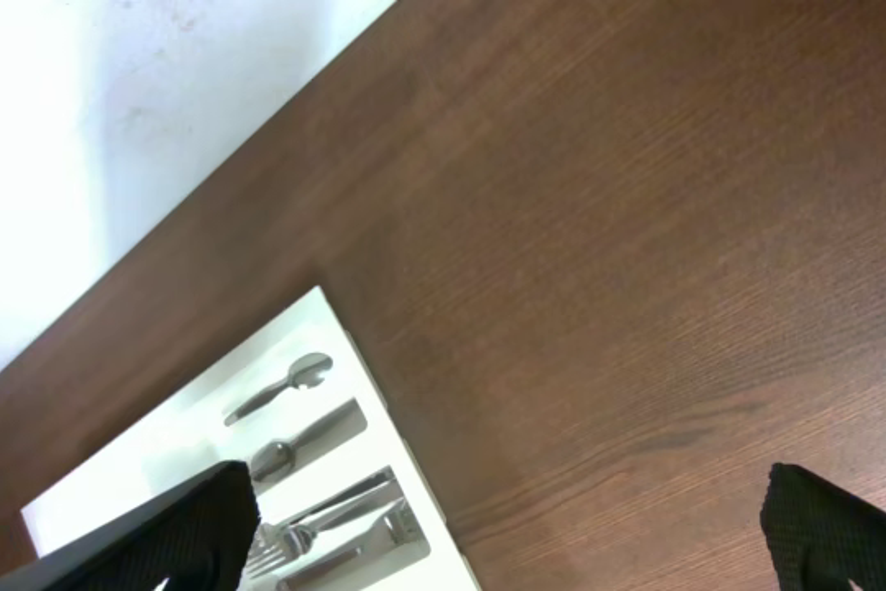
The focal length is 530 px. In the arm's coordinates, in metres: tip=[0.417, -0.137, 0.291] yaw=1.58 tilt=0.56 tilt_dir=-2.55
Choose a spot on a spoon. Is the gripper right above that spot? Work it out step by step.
Spoon: pixel (305, 375)
Where the gripper would land: (643, 355)
Gap right in the image: about -0.286 m
Gap up in the image: about -0.027 m
Image right, in the arm's axes = (cos(yaw), sin(yaw)) = (cos(1.58), sin(1.58)) = (-0.009, 1.000)
Image up, in the arm's axes = (-sin(yaw), cos(yaw)) = (-1.000, -0.009)
Move = gap right * image right + gap up * image up = -0.286 * (-0.009, 1.000) + (-0.027) * (-1.000, -0.009) = (0.030, -0.286) m
New position = tip + move = (0.417, -0.137) + (0.030, -0.286) = (0.447, -0.423) m
Length of the move = sqrt(0.030^2 + (-0.286)^2) = 0.288 m
Lined up (within 0.02 m)? 0.288 >= 0.02, so no
